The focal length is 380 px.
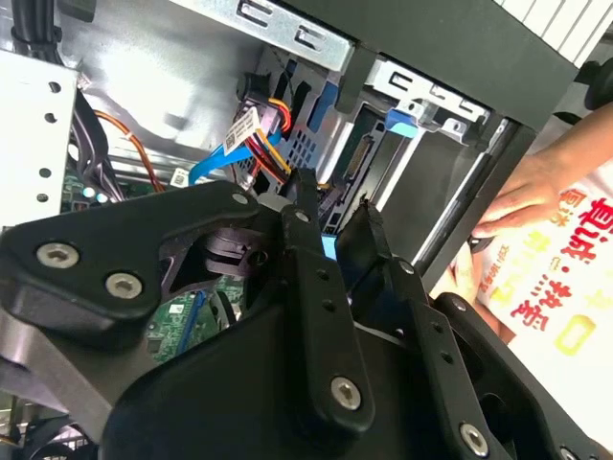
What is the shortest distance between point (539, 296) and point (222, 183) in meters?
0.662

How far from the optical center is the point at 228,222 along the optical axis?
10.2 centimetres

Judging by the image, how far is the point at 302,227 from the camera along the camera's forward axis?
0.375 ft

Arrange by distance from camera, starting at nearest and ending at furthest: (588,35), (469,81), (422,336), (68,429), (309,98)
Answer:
(422,336), (469,81), (309,98), (68,429), (588,35)

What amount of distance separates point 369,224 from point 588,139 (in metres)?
0.530

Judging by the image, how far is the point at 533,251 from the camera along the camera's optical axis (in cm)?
62.6

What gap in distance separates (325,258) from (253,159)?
7.01 inches

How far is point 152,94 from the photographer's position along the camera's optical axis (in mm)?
278

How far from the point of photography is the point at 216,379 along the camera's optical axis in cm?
6.3

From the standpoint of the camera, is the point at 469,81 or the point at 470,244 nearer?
the point at 469,81

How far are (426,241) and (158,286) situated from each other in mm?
194

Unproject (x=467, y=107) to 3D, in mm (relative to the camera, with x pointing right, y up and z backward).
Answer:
(79, 59, -183)

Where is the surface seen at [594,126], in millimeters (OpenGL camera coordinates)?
(403, 141, -522)

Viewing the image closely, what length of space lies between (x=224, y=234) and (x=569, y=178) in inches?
21.16

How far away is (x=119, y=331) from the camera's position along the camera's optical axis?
0.206 ft

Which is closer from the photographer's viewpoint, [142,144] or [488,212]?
[142,144]

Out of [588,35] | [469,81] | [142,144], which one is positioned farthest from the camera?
[588,35]

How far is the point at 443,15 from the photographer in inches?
5.78

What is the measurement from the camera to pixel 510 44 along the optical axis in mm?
167

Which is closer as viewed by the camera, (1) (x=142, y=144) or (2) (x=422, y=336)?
(2) (x=422, y=336)

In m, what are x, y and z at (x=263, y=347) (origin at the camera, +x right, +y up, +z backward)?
(-0.008, -0.023, -0.073)

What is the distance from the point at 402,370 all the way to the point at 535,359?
0.675 m

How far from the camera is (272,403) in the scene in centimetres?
6.3
